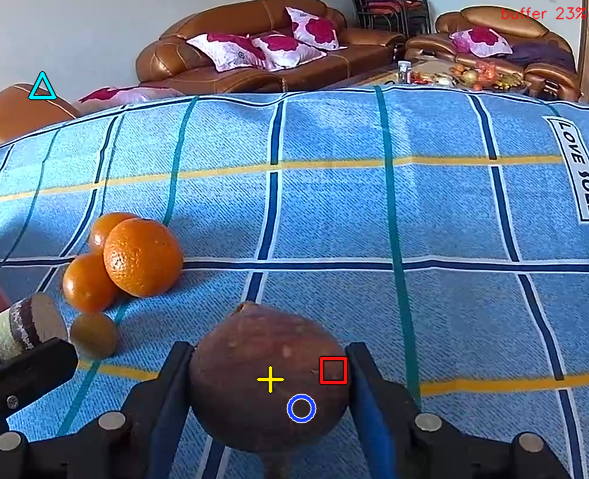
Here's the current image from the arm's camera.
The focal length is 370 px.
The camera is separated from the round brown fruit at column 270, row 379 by 0.088 m.
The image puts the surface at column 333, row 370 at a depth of 0.093 m.
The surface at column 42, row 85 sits 1.691 m from the camera.
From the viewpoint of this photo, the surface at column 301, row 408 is 0.086 m away.
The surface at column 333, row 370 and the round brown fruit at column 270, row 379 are 0.017 m apart.
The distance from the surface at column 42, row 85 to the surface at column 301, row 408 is 2.436 m.
